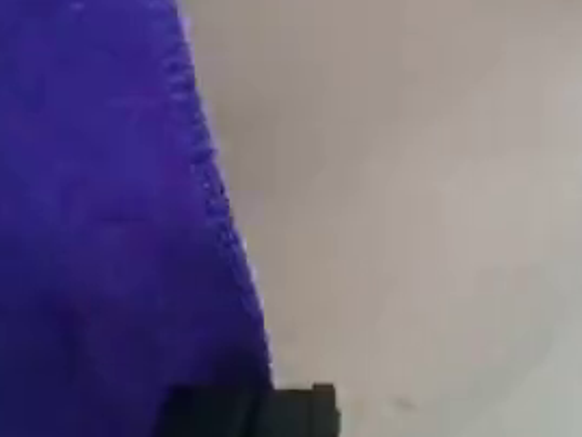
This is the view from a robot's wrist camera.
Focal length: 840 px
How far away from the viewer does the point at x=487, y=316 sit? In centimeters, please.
The depth is 39.4 centimeters.

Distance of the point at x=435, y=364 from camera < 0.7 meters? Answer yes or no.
yes

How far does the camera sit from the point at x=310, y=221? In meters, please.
About 0.300 meters from the camera.

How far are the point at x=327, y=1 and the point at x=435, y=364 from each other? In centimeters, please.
~20.1 centimeters

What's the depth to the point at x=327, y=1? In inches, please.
Somewhere near 10.0 inches.

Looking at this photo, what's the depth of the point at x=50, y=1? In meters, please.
About 0.171 meters.

